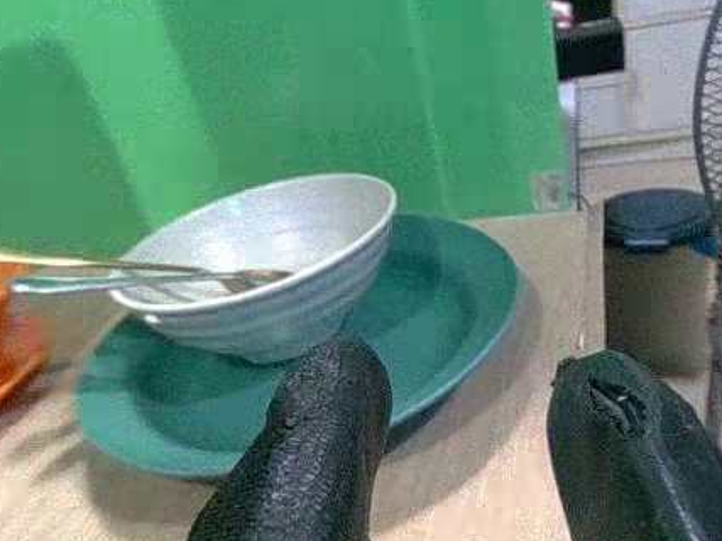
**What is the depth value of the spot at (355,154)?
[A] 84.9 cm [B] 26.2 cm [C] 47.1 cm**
C

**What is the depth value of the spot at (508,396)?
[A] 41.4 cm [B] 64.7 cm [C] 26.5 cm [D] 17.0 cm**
C

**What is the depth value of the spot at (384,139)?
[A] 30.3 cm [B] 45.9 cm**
B

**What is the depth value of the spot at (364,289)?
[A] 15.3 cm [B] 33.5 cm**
B

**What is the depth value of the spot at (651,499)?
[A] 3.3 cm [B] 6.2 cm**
B

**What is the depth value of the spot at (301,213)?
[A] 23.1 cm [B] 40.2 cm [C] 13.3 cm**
B

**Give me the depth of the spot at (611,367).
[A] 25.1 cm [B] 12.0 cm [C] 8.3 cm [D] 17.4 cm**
C

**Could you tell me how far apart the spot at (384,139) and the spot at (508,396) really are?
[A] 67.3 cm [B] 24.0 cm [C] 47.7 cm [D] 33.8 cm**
B

